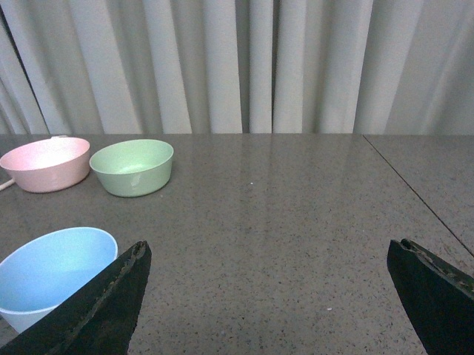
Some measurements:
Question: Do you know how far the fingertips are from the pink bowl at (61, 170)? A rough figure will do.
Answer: 41 cm

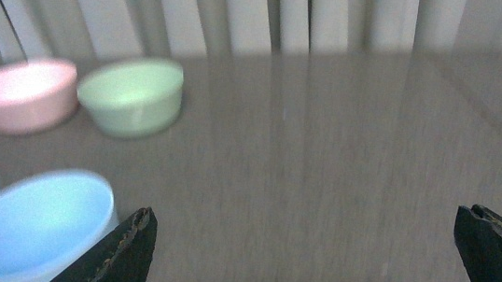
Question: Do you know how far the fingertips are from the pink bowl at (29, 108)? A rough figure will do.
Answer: 41 cm

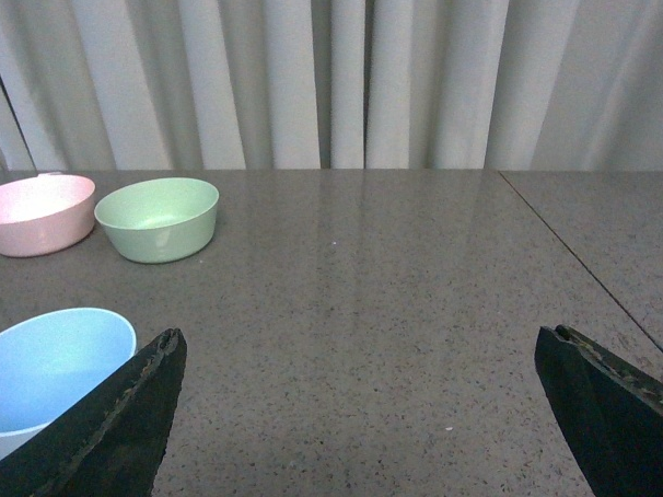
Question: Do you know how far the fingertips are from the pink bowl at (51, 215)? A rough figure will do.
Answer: 40 cm

